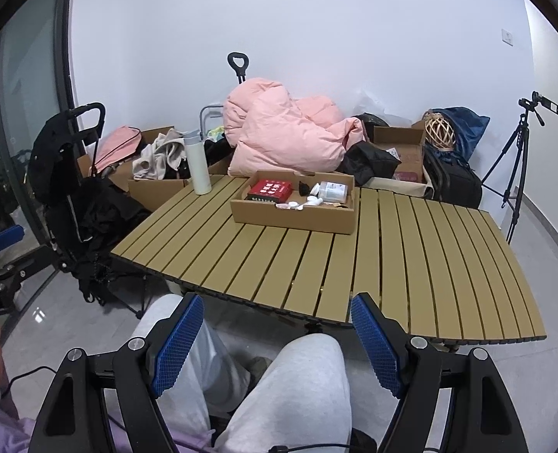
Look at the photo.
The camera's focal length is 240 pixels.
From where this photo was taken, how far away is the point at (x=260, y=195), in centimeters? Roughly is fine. ~68 centimeters.
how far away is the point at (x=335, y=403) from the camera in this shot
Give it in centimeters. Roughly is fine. ~23 centimeters.
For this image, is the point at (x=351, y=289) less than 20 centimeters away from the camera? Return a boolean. False
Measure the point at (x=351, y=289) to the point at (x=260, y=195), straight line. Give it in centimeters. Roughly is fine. ~38 centimeters.
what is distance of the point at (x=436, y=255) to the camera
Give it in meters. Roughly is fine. ~0.48 meters.
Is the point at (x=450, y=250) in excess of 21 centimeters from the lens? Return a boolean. True
